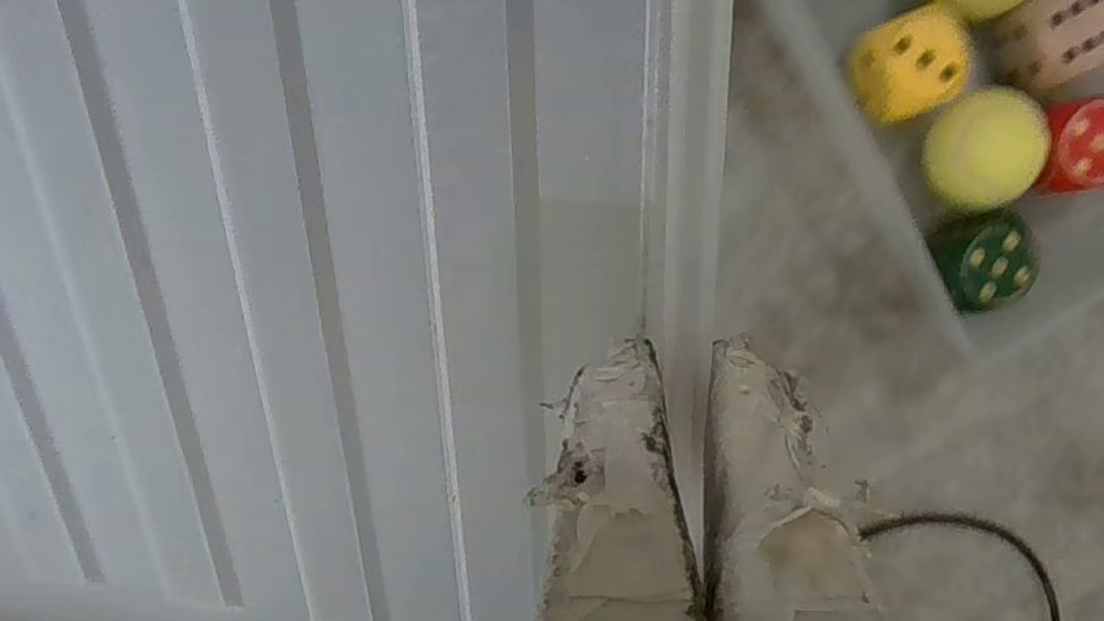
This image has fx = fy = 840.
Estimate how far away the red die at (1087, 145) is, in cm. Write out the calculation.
Physical size ~ 5.0 cm
Endpoints: (1087, 98), (1087, 189)
Size in pixels = 189 - 98 = 91 px
Depth = focal length * physical size / size in pixels = 840 * 5.0 / 91 = 46.2 cm
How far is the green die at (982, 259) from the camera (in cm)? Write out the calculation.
Physical size ~ 5.5 cm
Endpoints: (942, 278), (1031, 237)
Size in pixels = sqrt((1031 - 942)**2 + (278 - 237)**2) = 98 px
Depth = focal length * physical size / size in pixels = 840 * 5.5 / 98 = 47.1 cm
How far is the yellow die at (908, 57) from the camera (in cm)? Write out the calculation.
Physical size ~ 5.2 cm
Endpoints: (892, 20), (931, 108)
Size in pixels = sqrt((931 - 892)**2 + (108 - 20)**2) = 96 px
Depth = focal length * physical size / size in pixels = 840 * 5.2 / 96 = 45.5 cm
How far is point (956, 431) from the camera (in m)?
0.573
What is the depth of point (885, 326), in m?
0.551
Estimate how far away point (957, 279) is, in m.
0.494
